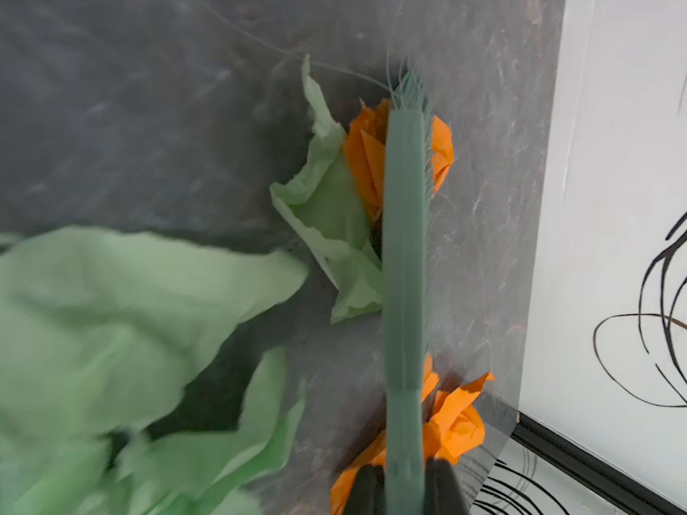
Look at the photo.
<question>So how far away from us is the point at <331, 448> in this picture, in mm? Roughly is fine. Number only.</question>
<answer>216</answer>
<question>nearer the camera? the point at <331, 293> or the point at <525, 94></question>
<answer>point at <331, 293></answer>
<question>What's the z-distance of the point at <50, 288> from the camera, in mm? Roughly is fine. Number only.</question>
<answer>105</answer>
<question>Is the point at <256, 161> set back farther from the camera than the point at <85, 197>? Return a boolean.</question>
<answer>True</answer>
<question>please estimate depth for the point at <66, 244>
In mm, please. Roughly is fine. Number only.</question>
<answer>104</answer>
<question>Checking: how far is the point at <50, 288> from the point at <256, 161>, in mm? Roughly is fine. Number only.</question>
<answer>59</answer>
